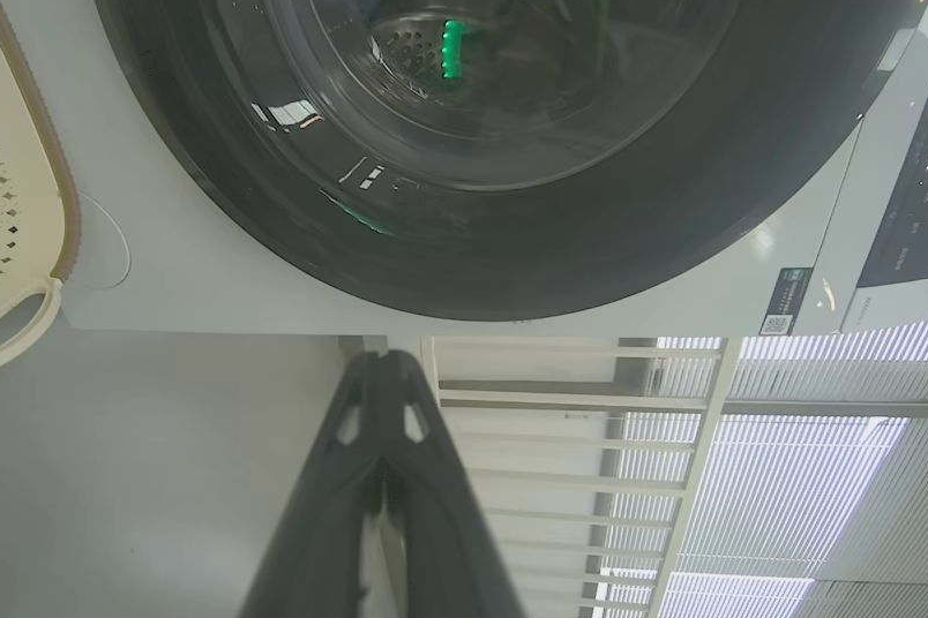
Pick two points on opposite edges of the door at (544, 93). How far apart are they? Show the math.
Actual size ≈ 43.9 cm
Edges: (134, 93), (875, 93)
Size in the image = 875 - 134 = 741 px
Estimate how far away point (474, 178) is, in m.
0.407
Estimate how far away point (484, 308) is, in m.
0.402
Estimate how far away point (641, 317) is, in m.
0.444
